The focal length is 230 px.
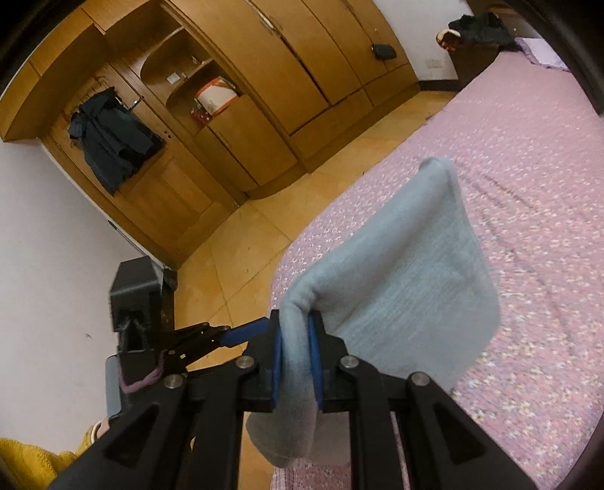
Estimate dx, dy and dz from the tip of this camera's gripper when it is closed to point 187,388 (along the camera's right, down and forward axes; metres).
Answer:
(-0.038, 0.010, -0.065)

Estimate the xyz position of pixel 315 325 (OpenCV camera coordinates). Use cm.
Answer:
(1.1, 3.4, 10.8)

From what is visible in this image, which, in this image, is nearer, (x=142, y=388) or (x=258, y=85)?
(x=142, y=388)

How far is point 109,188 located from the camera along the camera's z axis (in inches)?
48.23

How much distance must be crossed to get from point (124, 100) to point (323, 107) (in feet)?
4.89

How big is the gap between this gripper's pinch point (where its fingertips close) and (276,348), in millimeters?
38

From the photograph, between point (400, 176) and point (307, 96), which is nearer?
point (400, 176)

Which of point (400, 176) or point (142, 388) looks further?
point (400, 176)

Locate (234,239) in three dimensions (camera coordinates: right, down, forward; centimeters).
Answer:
(-41.0, -11.3, 158.9)

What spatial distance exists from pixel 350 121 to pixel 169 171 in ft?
4.70

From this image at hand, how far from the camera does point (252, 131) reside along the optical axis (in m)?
1.33

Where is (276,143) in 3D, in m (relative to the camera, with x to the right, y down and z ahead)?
(-0.107, -0.759, 1.420)

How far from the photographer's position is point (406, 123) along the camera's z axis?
130.3 centimetres

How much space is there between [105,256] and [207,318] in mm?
868

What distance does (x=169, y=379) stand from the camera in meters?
0.06

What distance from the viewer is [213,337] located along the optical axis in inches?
8.01

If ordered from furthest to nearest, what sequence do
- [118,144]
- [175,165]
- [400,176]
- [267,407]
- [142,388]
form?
[175,165] > [118,144] > [400,176] > [142,388] > [267,407]

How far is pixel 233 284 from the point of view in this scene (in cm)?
125.4

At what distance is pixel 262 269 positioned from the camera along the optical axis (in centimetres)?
118.6

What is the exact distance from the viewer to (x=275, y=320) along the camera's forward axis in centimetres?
11.4

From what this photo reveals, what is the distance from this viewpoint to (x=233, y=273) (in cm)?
132.8

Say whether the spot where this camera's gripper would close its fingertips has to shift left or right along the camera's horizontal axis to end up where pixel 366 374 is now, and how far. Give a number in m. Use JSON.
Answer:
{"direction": "right", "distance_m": 0.025}

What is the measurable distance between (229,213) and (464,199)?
1876 mm

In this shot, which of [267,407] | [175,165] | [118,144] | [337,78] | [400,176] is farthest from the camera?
[175,165]

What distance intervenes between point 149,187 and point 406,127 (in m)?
1.96

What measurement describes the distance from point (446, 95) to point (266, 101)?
1556 millimetres

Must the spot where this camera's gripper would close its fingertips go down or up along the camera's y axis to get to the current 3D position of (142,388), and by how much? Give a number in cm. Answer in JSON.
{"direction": "down", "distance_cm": 4.2}
